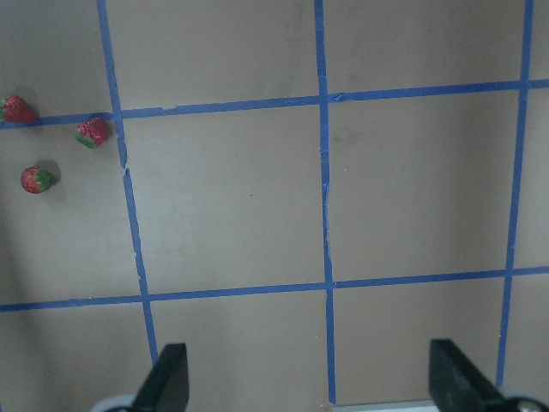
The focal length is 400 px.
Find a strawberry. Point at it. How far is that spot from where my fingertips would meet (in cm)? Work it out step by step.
Where the fingertips would meet: pixel (305, 350), depth ≈ 16.0 cm
Strawberry: pixel (15, 111), depth ≈ 44.3 cm
Ahead = object depth - fingertip depth = 44.3 - 16.0 = 28.3 cm
Right of the fingertips ≈ -30.2 cm
Down from the fingertips ≈ -16.5 cm
Straight-line distance = √(ahead² + right² + down²) = √(28.3² + (-30.2)² + (-16.5)²) = 44.6 cm
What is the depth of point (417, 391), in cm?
56.3
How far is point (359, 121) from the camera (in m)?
0.474
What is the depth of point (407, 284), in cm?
52.5
